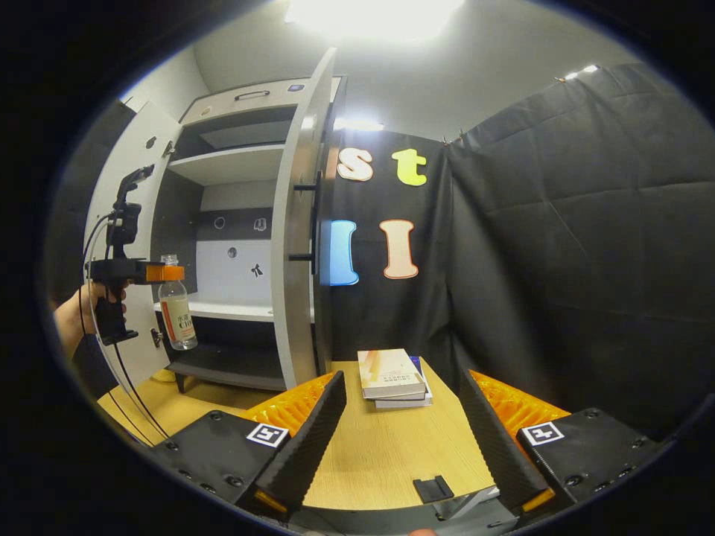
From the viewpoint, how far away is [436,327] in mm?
1170

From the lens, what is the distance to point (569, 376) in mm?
472

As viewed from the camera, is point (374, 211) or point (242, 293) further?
point (374, 211)

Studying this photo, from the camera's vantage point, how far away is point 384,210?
3.821 ft

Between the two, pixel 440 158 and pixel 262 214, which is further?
pixel 440 158

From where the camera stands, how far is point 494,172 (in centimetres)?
86.9

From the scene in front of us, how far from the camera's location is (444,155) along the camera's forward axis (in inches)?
50.34

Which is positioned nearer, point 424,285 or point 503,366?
point 503,366

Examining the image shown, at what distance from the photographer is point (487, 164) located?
0.915 m

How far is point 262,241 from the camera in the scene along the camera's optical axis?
2.645 feet

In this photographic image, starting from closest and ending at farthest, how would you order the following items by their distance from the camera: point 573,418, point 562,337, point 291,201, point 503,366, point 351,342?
point 573,418 → point 291,201 → point 562,337 → point 503,366 → point 351,342

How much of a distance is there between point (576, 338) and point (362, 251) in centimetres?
97.8

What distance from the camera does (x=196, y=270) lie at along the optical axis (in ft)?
2.571

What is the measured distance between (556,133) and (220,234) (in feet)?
4.325

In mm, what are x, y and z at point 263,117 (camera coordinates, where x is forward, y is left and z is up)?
(560, 323, 523)

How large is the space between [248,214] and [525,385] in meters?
1.292

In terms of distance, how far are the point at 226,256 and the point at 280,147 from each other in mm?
490

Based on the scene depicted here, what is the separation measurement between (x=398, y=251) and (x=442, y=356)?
696 millimetres

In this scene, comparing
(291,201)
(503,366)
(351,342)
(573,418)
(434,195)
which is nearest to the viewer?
(573,418)

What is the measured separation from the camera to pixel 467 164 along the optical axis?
1.076 meters

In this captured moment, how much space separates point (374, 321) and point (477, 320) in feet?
1.617

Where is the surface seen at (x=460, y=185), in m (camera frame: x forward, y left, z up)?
(1.148, -0.550, 0.525)

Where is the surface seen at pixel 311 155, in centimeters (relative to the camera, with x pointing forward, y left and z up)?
(40.2, 9.6, 24.2)
